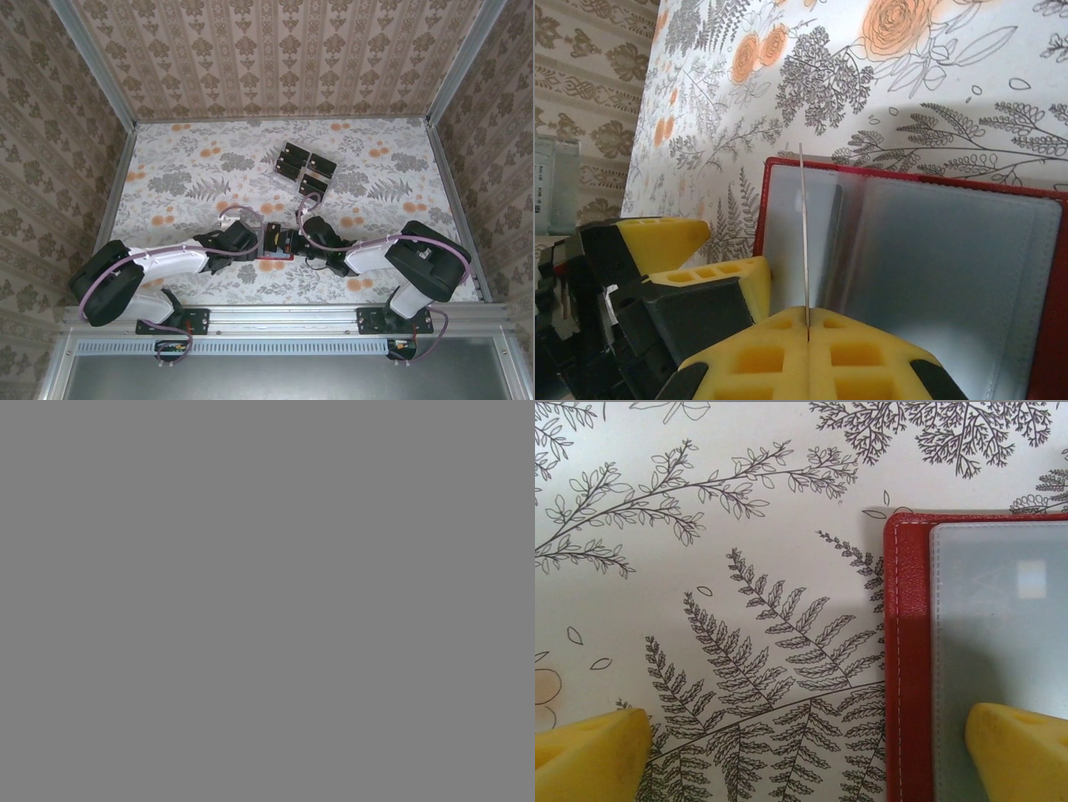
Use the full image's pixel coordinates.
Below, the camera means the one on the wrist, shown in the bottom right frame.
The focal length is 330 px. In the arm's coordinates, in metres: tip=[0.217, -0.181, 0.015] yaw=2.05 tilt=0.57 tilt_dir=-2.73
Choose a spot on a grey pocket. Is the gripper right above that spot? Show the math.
Grey pocket: at (1001, 652)
Where the gripper would land: (809, 717)
Error right in the image ≈ 0.056 m
Error up in the image ≈ 0.019 m
Image right, in the arm's axes = (cos(yaw), sin(yaw)) = (cos(2.05), sin(2.05)) = (-0.461, 0.887)
Image up, in the arm's axes = (-sin(yaw), cos(yaw)) = (-0.887, -0.461)
Move = error right × image right + error up × image up = 0.056 × (-0.461, 0.887) + 0.019 × (-0.887, -0.461) = (-0.043, 0.041) m
New position = tip + move = (0.217, -0.181) + (-0.043, 0.041) = (0.174, -0.140) m
Distance to move = √((-0.043)² + 0.041²) = 0.059 m
Lined up (within 0.02 m)? 0.059 ≥ 0.02, so no
